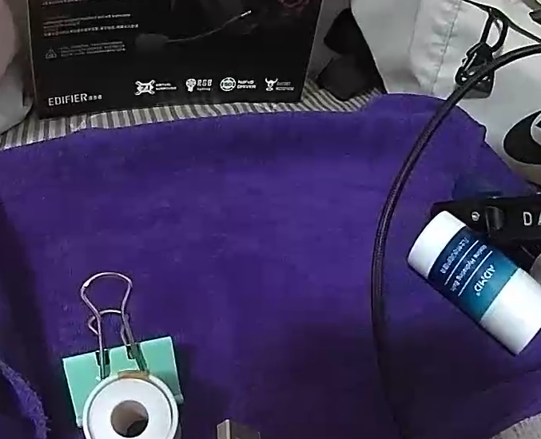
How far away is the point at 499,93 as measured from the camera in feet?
1.11

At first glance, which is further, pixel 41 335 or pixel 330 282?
pixel 330 282

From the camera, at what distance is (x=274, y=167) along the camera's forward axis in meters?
0.30

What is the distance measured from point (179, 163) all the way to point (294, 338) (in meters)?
0.12

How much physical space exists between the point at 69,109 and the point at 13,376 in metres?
0.24

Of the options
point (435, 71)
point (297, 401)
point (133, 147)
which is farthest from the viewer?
point (435, 71)

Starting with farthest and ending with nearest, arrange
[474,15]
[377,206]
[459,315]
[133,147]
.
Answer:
[474,15], [377,206], [133,147], [459,315]

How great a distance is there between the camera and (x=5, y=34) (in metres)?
0.28

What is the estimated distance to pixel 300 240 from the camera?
0.843 ft

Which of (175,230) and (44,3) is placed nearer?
(175,230)

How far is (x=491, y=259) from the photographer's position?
0.722ft

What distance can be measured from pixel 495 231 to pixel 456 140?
0.15m

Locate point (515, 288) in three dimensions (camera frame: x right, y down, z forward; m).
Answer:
(0.115, 0.026, 0.210)

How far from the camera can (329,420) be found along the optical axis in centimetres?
17.8

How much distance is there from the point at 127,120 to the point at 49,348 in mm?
209

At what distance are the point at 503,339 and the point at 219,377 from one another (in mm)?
137

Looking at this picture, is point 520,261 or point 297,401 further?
point 520,261

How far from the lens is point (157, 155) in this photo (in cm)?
26.7

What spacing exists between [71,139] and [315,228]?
0.14m

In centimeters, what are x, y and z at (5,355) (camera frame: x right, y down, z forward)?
(-9.3, 4.4, 15.0)

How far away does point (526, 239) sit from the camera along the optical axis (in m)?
0.19

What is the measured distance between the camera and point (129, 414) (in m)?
0.14

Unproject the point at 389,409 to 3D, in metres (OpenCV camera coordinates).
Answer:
(0.050, 0.075, 0.184)
